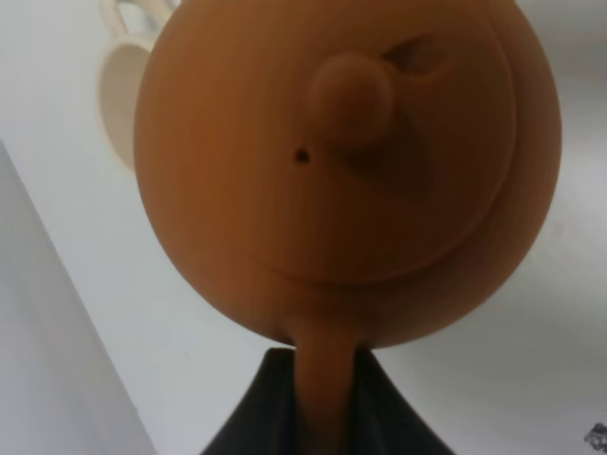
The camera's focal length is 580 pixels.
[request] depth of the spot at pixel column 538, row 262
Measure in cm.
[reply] Looks like 19.3 centimetres.
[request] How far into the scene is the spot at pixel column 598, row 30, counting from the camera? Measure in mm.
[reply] Somewhere near 159 millimetres.
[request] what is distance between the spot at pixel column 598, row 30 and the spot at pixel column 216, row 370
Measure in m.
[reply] 0.286 metres
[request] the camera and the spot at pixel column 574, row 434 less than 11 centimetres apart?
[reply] No
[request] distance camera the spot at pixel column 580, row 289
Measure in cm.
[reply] Maybe 18.5 centimetres.
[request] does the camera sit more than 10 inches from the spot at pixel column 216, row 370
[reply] Yes
